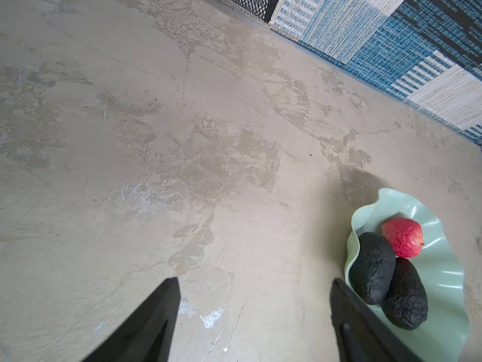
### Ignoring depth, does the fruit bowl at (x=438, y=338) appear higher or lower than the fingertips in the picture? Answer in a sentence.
The fruit bowl at (x=438, y=338) is lower in the picture.

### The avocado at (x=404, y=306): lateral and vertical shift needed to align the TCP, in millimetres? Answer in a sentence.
Depth aside, aligning with the avocado at (x=404, y=306) needs a move of 205 mm to the right and 182 mm down.

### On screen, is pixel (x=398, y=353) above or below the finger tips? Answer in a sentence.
In the photo, pixel (x=398, y=353) is below the finger tips.

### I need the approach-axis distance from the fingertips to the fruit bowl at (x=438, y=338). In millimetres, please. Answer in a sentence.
The gripper's remaining advance to be level with the fruit bowl is 98 mm.

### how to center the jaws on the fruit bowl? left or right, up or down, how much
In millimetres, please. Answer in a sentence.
Relative to where the gripper currently aims, the fruit bowl lies 267 mm to the right and 238 mm down.

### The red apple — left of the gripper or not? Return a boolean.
false

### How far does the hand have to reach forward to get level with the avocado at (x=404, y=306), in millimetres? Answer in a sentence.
In the gripper's forward direction, the gap from the tips to the avocado at (x=404, y=306) measures 107 mm.

